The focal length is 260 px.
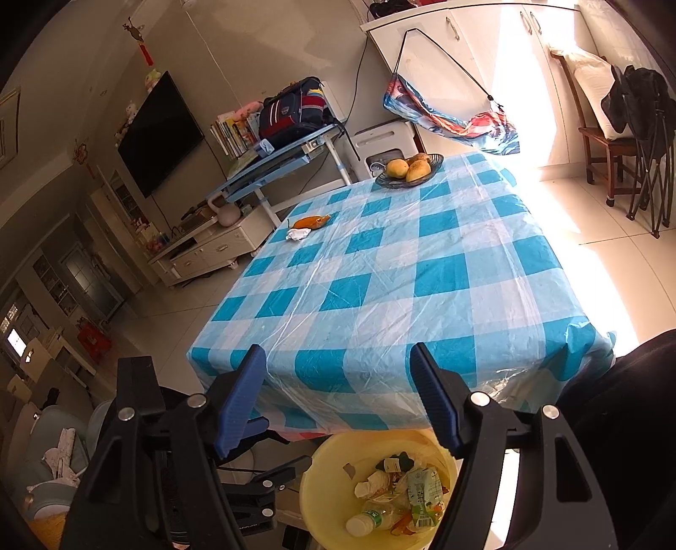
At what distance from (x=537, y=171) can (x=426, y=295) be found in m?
1.31

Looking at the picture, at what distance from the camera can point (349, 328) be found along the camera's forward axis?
0.25 metres

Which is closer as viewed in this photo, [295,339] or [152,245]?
[295,339]

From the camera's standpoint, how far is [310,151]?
105.4cm

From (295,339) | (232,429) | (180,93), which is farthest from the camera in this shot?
(180,93)

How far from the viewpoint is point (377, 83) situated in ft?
3.57

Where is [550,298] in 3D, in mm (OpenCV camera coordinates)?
(168, 11, 155)

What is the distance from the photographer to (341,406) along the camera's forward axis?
266 millimetres

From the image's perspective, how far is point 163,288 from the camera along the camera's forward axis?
2.70 metres

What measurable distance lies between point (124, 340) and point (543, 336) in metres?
3.38

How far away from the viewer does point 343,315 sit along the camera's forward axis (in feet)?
0.88

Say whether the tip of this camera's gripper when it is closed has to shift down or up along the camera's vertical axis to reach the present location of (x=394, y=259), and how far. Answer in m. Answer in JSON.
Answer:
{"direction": "up", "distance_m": 0.065}

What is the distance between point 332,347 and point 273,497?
145 mm

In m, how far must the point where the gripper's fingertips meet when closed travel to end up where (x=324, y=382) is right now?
0.12

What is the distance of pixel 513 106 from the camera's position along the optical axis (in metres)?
0.78

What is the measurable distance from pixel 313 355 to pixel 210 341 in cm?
20.1

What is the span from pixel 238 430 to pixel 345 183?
141.3 centimetres

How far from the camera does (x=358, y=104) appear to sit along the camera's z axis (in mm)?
1209

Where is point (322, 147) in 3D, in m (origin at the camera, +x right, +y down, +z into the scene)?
(-0.083, -0.699, 1.207)

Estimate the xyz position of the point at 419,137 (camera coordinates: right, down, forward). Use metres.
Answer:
(0.393, -0.709, 1.075)

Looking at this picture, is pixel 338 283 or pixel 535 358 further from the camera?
pixel 338 283

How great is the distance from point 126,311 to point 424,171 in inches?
180.34

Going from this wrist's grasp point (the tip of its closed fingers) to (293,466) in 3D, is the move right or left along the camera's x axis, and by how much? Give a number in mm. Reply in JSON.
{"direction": "left", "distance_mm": 36}

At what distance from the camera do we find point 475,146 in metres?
0.94

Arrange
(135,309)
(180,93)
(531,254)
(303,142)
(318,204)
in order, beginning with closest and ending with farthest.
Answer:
(531,254) → (318,204) → (303,142) → (180,93) → (135,309)

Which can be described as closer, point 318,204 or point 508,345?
point 508,345

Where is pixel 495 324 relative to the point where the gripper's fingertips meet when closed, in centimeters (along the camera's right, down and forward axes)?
(11.8, -0.6, 4.1)
